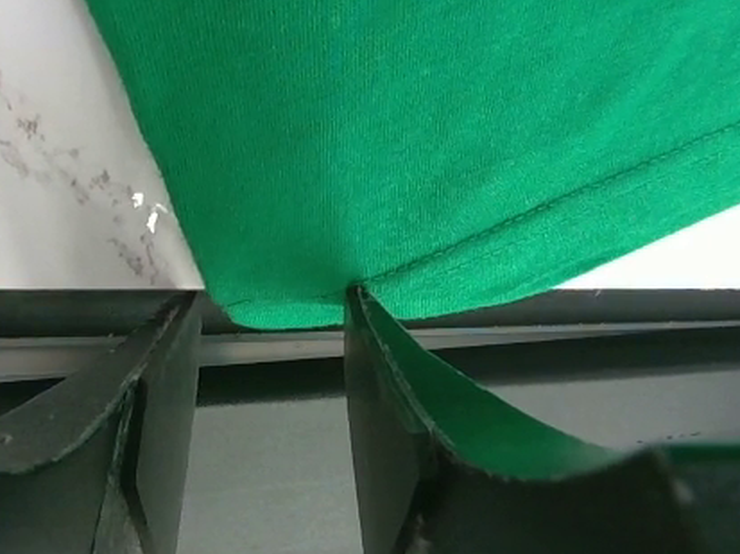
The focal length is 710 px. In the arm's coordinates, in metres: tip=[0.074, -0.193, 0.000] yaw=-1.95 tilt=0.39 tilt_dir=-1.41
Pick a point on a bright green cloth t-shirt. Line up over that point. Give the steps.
Bright green cloth t-shirt: at (448, 45)
Where the gripper would land: (265, 311)
Error right in the image ≈ 0.029 m
Error up in the image ≈ 0.060 m
Image right, in the arm's axes = (cos(yaw), sin(yaw)) = (cos(-1.95), sin(-1.95)) = (-0.370, -0.929)
Image up, in the arm's axes = (-sin(yaw), cos(yaw)) = (0.929, -0.370)
Move = error right × image right + error up × image up = 0.029 × (-0.370, -0.929) + 0.060 × (0.929, -0.370) = (0.045, -0.049) m
Target = tip + move = (0.074, -0.193) + (0.045, -0.049) = (0.119, -0.242) m
Length of the move = √(0.045² + (-0.049)²) = 0.067 m
Already lined up (within 0.02 m)? 0.067 ≥ 0.02, so no
